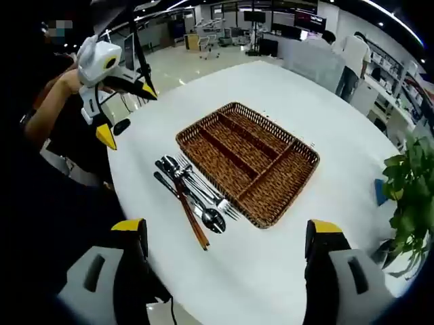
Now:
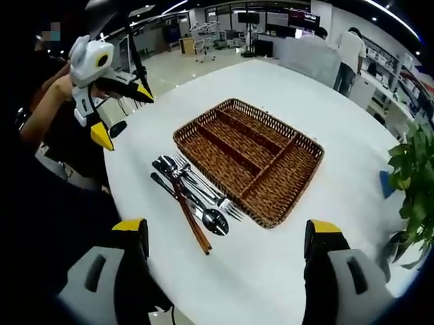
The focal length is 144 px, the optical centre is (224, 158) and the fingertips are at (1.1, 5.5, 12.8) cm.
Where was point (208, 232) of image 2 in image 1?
[206, 230]
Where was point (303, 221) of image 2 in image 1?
[297, 223]
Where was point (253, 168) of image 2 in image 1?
[251, 172]
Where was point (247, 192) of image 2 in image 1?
[244, 194]
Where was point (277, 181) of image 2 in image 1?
[273, 185]
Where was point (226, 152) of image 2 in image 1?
[226, 155]
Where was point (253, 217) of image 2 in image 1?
[249, 218]
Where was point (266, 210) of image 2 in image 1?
[261, 211]
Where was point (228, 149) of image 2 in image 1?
[228, 152]
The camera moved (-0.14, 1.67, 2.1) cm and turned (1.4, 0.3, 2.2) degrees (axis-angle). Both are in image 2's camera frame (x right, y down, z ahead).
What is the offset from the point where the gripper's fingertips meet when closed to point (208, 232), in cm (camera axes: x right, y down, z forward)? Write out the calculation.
In image 1: (206, 230)
Lens distortion: small
Without the rotation = (206, 230) rotated by (-1.4, -0.3, -2.2) degrees = (208, 235)
Disparity in y = 235 − 232 = 3 px, too small to triangulate
Estimated depth ≈ 27.2 cm
Right of the camera ≈ -3.4 cm
Down from the camera ≈ 15.7 cm
From the fingertips = (right, down, depth) − fingertips = (-3.4, 15.7, 27.2) − (1.1, 5.5, 12.8) = (-4.5, 10.2, 14.4) cm
Between the fingers? no
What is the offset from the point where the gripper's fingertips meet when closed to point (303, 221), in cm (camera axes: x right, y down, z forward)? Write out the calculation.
In image 1: (297, 223)
Lens distortion: too large to triangulate
Estimated depth ≈ 26.4 cm
Right of the camera ≈ 17.6 cm
Down from the camera ≈ 14.0 cm
From the fingertips = (right, down, depth) − fingertips = (17.6, 14.0, 26.4) − (1.1, 5.5, 12.8) = (16.5, 8.5, 13.6) cm
Between the fingers? no
